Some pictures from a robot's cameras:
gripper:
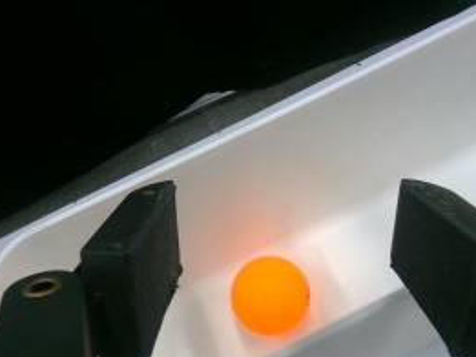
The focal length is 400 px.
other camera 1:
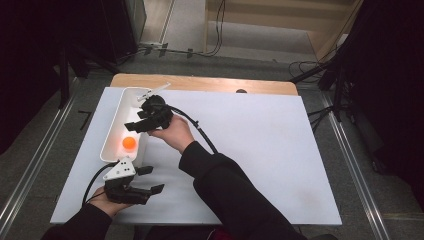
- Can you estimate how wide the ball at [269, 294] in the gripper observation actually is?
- 4 centimetres
